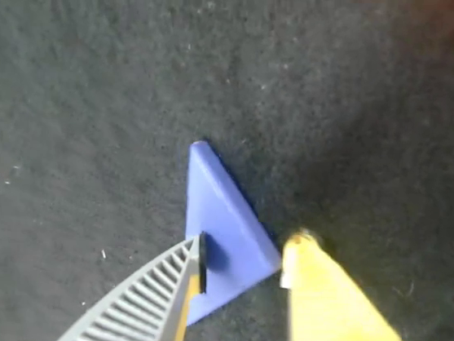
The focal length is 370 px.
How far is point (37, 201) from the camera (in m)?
0.141
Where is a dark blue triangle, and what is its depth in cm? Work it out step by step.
Location: (244, 256)
Endpoints: (186, 233), (265, 231)
Span in pixels = sqrt((265 - 186)^2 + (233 - 231)^2) = 79 px
Actual span ≈ 2.7 cm
Depth = focal length * actual span / span in pixels = 370 * 2.7 / 79 = 12.6 cm
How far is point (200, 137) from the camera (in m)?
0.119
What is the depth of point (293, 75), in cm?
10.8
